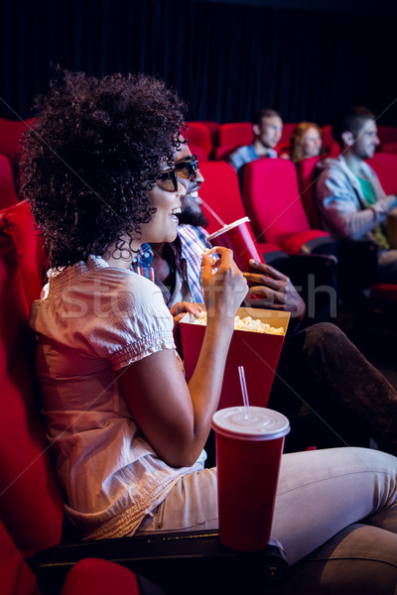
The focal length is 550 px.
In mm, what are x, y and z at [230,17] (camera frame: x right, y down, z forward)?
(400, -3477, 6805)

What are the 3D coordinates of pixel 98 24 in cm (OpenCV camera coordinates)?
(-107, -294, 590)

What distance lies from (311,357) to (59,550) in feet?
2.84

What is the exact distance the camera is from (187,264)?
5.29ft

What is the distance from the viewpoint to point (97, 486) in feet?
2.89

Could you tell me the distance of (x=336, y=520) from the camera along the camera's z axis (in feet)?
3.03

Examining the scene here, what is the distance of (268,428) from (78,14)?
607cm

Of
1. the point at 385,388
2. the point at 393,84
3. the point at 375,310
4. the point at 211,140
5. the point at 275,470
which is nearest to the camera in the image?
the point at 275,470

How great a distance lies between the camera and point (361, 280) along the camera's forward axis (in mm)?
2709

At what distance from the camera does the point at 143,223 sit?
1.08 meters

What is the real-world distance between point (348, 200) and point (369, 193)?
0.29 metres

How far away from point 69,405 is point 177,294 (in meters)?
0.70

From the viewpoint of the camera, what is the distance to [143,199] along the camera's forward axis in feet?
3.41

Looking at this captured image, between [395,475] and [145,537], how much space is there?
50cm

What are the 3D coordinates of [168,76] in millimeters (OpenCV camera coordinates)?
(-360, -2629, 6531)

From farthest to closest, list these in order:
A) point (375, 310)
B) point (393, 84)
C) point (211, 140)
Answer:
point (393, 84)
point (211, 140)
point (375, 310)

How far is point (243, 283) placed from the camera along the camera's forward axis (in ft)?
3.69

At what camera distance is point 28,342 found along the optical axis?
1.01 metres

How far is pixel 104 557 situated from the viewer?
780 millimetres

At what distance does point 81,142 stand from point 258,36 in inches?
272

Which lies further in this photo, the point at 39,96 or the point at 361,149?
the point at 361,149

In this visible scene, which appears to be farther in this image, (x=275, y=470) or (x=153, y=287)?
(x=153, y=287)

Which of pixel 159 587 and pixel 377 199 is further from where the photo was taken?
pixel 377 199
